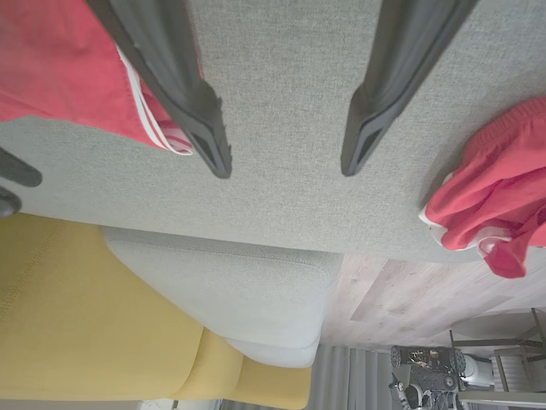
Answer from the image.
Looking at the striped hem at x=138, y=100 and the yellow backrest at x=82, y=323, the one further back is the yellow backrest.
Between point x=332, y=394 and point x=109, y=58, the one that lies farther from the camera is point x=332, y=394.
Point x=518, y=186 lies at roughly 19.3 centimetres from the camera.
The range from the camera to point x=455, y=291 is 142.7 centimetres.
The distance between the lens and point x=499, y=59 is 15.6 centimetres.
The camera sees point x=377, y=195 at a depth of 27.6 centimetres.
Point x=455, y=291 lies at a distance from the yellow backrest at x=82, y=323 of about 162.2 centimetres.
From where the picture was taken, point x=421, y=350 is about 272.3 centimetres away.
